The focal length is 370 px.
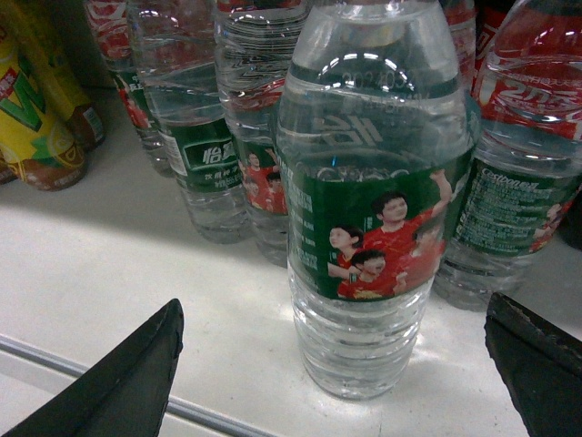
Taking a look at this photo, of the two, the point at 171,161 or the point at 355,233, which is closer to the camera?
the point at 355,233

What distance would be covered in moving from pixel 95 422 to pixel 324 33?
0.096 meters

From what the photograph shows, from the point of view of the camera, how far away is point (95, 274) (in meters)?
0.293

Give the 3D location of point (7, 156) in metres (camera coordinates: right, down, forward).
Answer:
(-0.274, -0.068, 0.340)

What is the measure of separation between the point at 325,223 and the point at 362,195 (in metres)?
0.014

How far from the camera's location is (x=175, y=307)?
0.098 m

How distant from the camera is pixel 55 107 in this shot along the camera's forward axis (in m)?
0.361

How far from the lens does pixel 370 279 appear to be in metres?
0.113

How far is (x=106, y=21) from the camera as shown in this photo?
0.277 meters

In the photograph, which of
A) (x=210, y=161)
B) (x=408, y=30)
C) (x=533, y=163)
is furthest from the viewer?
(x=210, y=161)

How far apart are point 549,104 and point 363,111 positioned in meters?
0.109

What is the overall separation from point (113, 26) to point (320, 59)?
265mm

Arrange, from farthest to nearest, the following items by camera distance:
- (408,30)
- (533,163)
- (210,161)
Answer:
1. (210,161)
2. (533,163)
3. (408,30)

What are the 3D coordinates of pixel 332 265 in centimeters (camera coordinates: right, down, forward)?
(1.0, 1.1, 11.1)

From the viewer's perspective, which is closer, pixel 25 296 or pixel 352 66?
pixel 352 66

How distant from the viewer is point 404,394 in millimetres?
211

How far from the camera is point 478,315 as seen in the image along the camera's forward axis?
9.51 inches

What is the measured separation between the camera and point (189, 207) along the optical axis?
280mm

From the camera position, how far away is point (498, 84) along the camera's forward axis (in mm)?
157

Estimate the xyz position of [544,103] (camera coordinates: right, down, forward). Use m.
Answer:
(0.102, -0.052, 0.150)

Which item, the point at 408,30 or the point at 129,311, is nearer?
the point at 408,30

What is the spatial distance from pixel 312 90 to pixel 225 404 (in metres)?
0.191

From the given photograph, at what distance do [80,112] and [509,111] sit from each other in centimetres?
40.8
